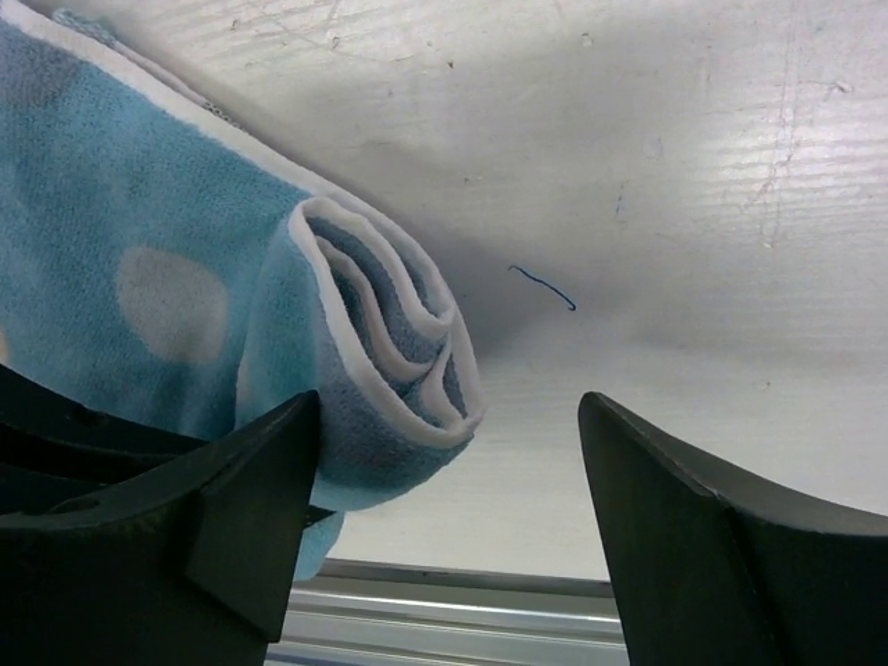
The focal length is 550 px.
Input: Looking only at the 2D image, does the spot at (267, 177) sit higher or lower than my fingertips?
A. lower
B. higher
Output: B
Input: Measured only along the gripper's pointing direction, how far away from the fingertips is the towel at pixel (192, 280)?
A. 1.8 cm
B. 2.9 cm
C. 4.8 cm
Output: C
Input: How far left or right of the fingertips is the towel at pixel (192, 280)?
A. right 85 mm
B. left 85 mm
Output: B
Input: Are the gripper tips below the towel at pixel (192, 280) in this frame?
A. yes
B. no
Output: A
